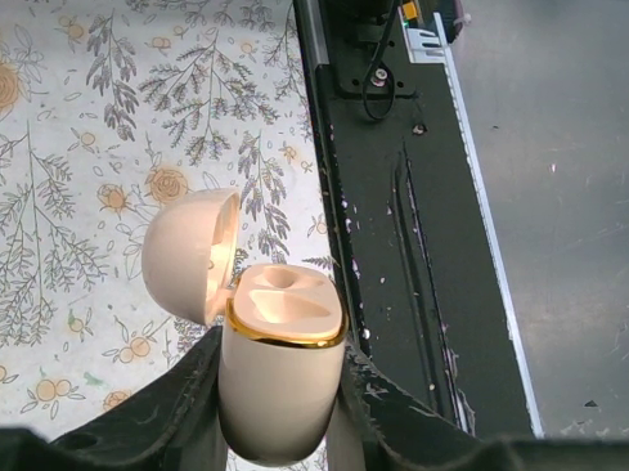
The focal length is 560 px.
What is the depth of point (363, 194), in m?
0.429
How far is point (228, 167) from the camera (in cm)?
40.8
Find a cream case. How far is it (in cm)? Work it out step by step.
Pixel: (277, 306)
Edge pixels: (191, 193), (320, 439)
Apparent span = √((320 - 191)² + (439 - 193)²) = 278 px
True span ≈ 5.1 cm
Distance from the camera = focal length · true span / apparent span = 560 · 5.1 / 278 = 10.3 cm
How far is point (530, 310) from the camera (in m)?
0.438
